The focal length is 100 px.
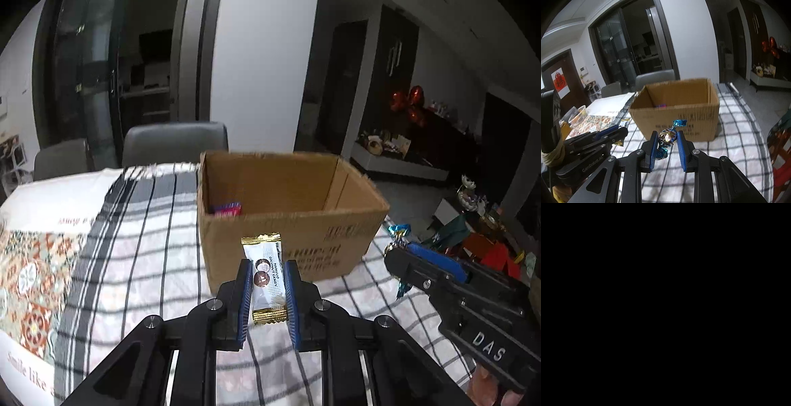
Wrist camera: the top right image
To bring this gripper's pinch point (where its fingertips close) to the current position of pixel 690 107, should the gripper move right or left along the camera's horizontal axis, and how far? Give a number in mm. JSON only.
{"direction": "right", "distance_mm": 48}

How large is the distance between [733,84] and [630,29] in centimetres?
396.2

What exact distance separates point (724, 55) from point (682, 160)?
358.0 centimetres

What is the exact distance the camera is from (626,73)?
1.665 m

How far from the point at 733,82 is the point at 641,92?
2.497 metres

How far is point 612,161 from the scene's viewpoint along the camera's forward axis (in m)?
0.062

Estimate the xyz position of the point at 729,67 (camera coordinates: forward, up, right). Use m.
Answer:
(2.632, 1.376, 2.166)

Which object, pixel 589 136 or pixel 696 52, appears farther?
pixel 696 52

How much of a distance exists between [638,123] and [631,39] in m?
3.987

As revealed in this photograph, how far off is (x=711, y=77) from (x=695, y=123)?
1288 mm

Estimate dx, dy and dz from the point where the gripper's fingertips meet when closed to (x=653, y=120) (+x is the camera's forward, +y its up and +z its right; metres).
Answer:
(0.119, 0.003, -0.038)

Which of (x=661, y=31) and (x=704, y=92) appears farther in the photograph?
(x=661, y=31)

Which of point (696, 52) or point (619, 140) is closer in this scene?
point (619, 140)

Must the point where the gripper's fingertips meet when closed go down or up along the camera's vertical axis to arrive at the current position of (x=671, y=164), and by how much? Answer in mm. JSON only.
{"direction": "down", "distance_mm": 128}

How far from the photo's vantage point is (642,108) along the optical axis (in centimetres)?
32.3

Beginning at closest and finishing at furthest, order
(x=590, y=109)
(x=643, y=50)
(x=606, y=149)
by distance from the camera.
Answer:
(x=606, y=149) < (x=590, y=109) < (x=643, y=50)

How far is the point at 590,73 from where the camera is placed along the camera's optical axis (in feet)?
5.405

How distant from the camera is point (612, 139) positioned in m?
0.119

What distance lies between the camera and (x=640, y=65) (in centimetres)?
328.2

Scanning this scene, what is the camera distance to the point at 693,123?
0.741 ft

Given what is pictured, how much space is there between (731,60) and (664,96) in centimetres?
339.6

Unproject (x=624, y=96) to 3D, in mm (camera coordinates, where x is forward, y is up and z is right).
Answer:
(767, 97, -370)

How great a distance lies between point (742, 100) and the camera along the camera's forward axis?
14.61 inches

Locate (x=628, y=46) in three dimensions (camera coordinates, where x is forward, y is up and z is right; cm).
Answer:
(129.0, 103.5, -65.9)

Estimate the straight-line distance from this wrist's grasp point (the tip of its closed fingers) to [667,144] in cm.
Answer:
1.7

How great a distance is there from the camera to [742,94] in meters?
1.509

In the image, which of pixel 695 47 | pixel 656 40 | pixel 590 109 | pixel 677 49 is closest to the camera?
pixel 590 109
